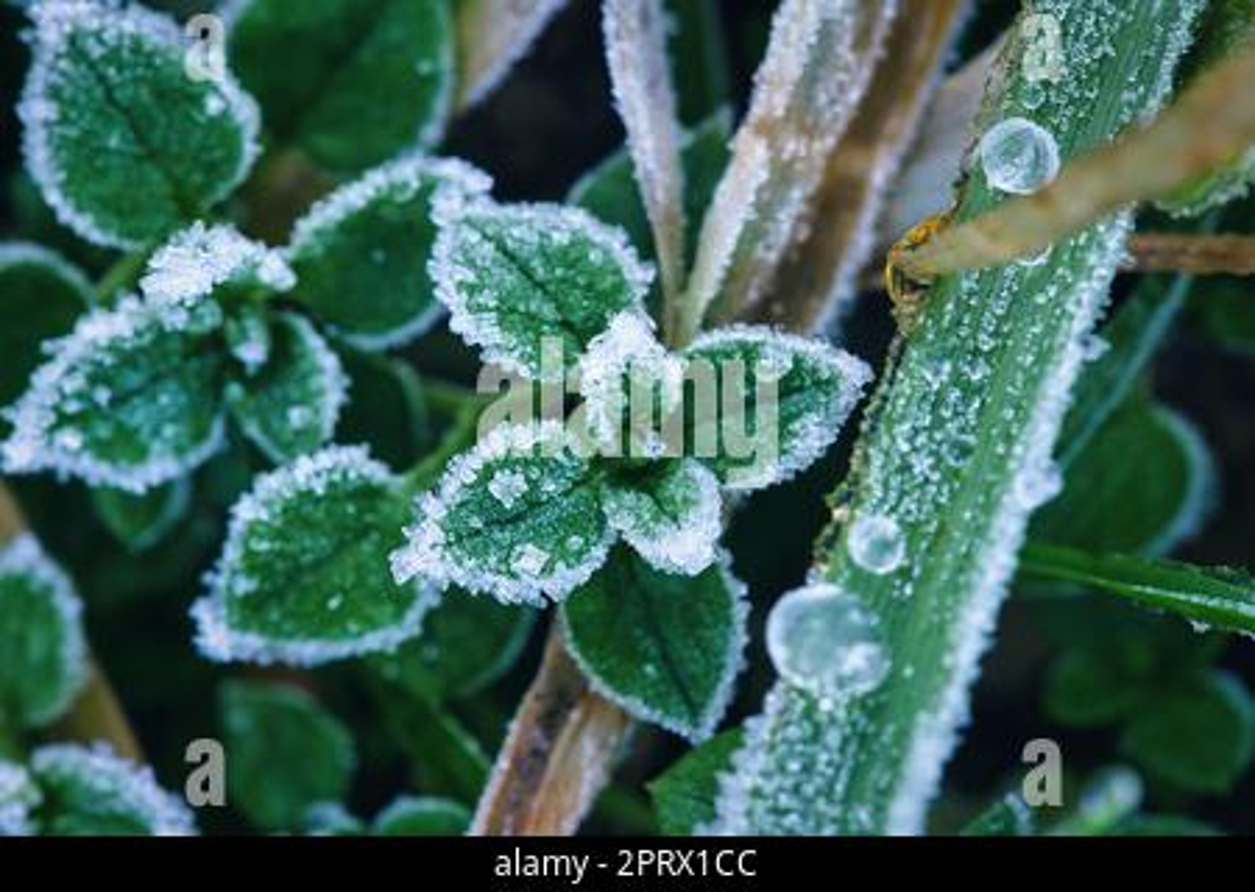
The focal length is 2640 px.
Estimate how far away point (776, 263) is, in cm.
15.7
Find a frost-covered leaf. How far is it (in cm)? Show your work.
Location: (310, 567)
Endpoints: (232, 659), (391, 475)
Apparent span = √((391 − 232)² + (659 − 475)²) = 243 px
Real span ≈ 1.4 cm
Depth = focal length × real span / apparent span = 2640 × 1.4 / 243 = 15.2 cm
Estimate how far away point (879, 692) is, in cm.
14.0
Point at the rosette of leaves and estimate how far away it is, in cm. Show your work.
Location: (612, 455)
Endpoints: (539, 210), (701, 734)
Apparent span = √((701 − 539)² + (734 − 210)²) = 548 px
Real span ≈ 2.9 cm
Depth = focal length × real span / apparent span = 2640 × 2.9 / 548 = 14.0 cm
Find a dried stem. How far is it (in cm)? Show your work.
Location: (553, 754)
Endpoints: (520, 834), (581, 673)
Apparent span = √((581 − 520)² + (834 − 673)²) = 172 px
Real span ≈ 1.0 cm
Depth = focal length × real span / apparent span = 2640 × 1.0 / 172 = 15.3 cm
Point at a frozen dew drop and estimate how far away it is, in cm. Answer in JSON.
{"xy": [826, 642], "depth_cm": 14.0}
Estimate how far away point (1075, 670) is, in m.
0.187
